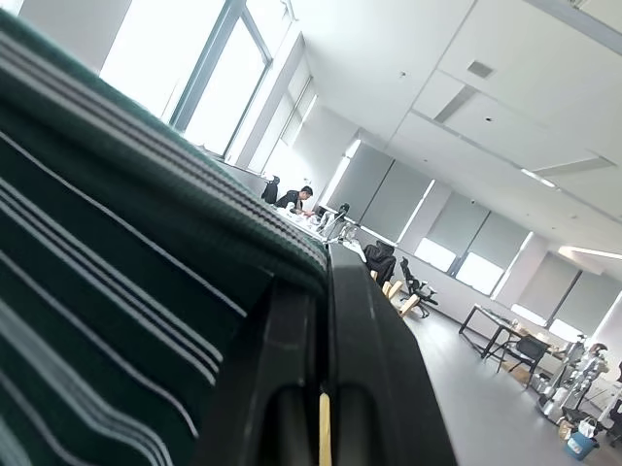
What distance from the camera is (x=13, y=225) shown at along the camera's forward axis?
106 mm

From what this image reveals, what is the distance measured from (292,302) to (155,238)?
0.057m

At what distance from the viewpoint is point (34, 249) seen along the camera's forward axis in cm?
10.8

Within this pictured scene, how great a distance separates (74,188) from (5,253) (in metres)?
0.042

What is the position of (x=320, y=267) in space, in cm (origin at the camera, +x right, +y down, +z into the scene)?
(0.2, 0.6, 7.3)

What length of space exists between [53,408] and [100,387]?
2.2 cm

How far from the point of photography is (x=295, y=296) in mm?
67

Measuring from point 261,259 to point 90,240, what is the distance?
70mm

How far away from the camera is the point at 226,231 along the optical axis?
0.073 meters

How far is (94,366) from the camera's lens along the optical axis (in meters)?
0.104

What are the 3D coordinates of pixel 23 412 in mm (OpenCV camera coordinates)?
(-109, 63, 108)

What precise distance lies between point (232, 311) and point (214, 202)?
0.037m

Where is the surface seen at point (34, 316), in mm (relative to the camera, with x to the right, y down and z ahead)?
(-103, 27, 108)

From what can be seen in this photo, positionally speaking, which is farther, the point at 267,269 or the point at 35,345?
the point at 35,345

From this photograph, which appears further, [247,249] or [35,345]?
[35,345]

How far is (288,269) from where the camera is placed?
0.241 ft

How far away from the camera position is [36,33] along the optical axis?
0.074m

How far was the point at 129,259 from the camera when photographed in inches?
3.92

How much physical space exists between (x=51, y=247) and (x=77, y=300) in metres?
0.022

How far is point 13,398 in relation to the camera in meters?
0.107

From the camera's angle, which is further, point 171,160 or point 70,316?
point 70,316
